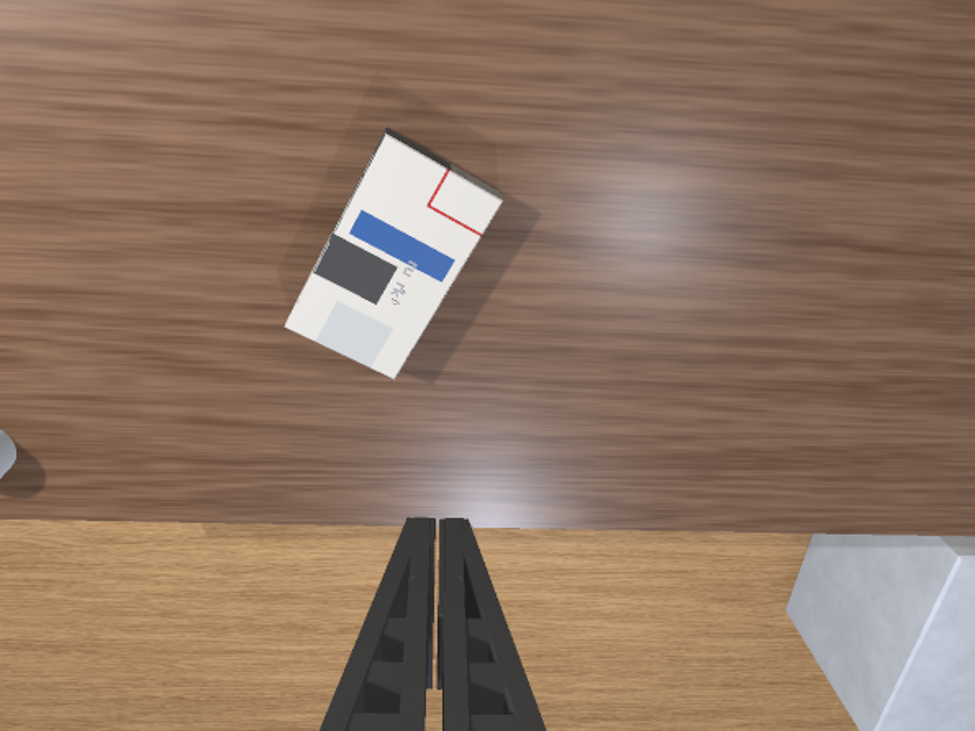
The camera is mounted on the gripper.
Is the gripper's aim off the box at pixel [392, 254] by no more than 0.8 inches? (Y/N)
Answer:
N
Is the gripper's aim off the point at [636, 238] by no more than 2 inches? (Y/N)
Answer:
N
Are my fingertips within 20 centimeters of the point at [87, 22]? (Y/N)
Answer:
N
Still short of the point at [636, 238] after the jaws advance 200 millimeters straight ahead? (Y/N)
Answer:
Y
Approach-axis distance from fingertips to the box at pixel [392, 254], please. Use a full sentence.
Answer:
Projected onto the approach axis, the distance from the fingertips to the box at pixel [392, 254] comes to 261 millimeters.
